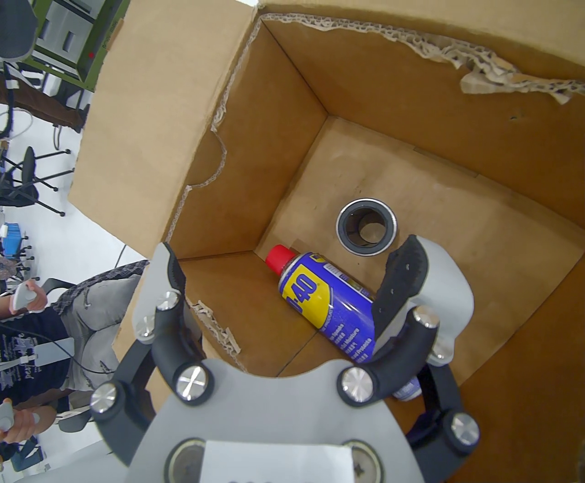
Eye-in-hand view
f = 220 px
1. Depth to the blue-and-yellow spray can at [328, 306], please. [inches] Tell me briefly.
Looks like 8.2 inches.
2. need distance the point at [307, 147] to the blue-and-yellow spray can at [328, 306]
[inches] Tell me briefly.
Just about 7.7 inches.
3. Which sits further from the lens, the point at [232, 242] or the point at [481, 317]? Tell me briefly.
The point at [232, 242], it's more distant.
4. Is the point at [143, 368] set back farther from the camera than the point at [307, 147]? (yes/no)
No.
5. What's the distance from my viewpoint to the point at [215, 169] (inches)? Tell me briefly.
It's roughly 7.7 inches from the lens.
6. Please report the distance between the lens and the point at [330, 163]. [inches] Tell me briefly.
Maybe 10.8 inches.
7. Tell me the distance from the camera to the point at [106, 321]. [inches] Tell me briefly.
27.6 inches, roughly.
